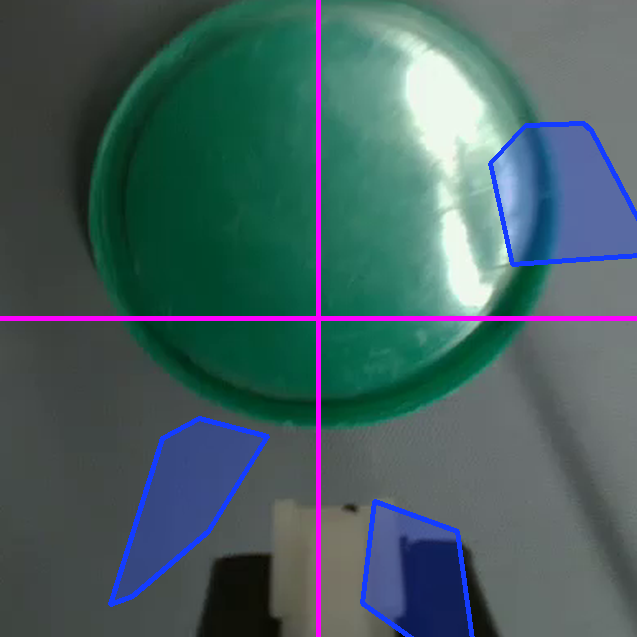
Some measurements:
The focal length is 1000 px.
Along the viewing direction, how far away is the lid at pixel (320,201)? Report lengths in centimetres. About 19.1 cm.
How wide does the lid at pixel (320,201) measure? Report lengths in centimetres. About 8.8 cm.
